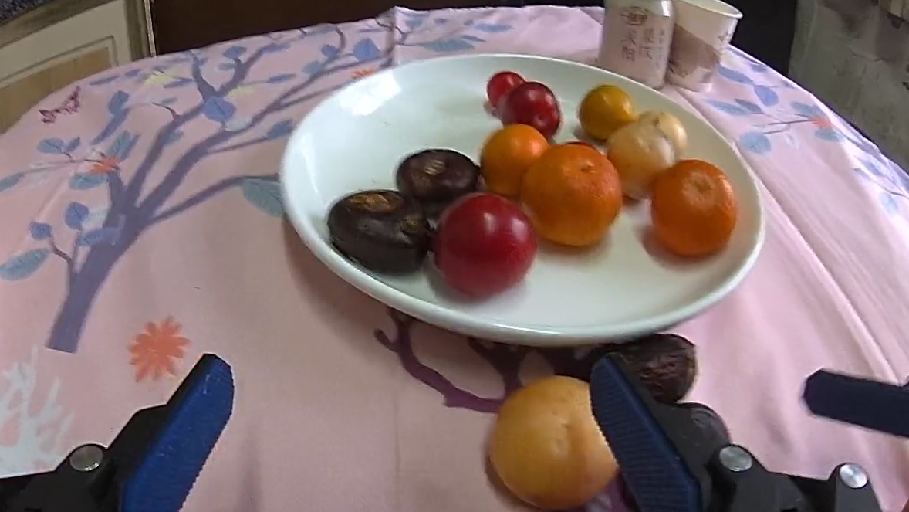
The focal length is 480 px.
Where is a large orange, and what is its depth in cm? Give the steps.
Position in the image: (569, 192)
Endpoints: (530, 168), (613, 222)
Span in pixels = sqrt((613 - 530)^2 + (222 - 168)^2) = 99 px
Actual span: about 4.4 cm
Distance from the camera = focal length * actual span / span in pixels = 480 * 4.4 / 99 = 21.3 cm
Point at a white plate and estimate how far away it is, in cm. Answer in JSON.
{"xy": [612, 289], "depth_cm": 19.7}
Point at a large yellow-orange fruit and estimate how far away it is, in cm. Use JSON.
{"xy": [552, 457], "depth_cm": 12.4}
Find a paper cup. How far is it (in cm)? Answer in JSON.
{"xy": [707, 21], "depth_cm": 32.6}
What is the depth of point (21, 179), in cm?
30.3
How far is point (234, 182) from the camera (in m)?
0.275
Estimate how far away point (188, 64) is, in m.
0.449
